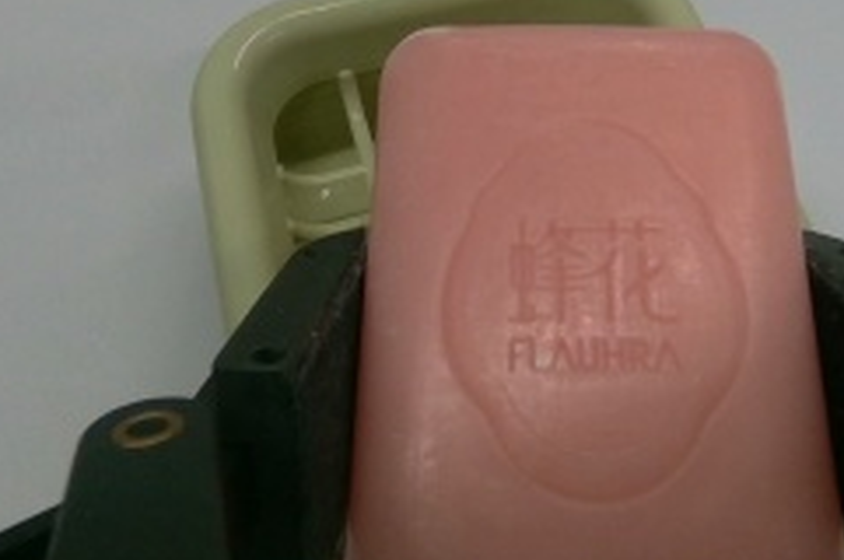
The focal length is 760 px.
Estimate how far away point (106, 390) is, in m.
0.13
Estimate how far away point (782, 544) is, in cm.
7.0
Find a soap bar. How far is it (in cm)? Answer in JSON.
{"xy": [593, 498], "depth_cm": 7.0}
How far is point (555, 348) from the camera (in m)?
0.07
